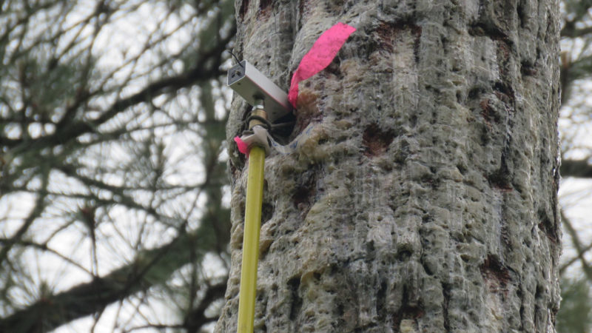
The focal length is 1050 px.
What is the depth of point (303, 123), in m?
1.263
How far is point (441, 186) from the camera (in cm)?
117.3
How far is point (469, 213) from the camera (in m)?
1.168
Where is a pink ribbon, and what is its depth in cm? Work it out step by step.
Position in the image: (313, 64)
Edges: (239, 151), (345, 25)
Size in the image = √((345 − 239)² + (151 − 25)²) = 165 px
True size ≈ 20.0 cm
Distance from the camera = focal length × true size / size in the image = 1050 × 20.0 / 165 = 127.3 cm
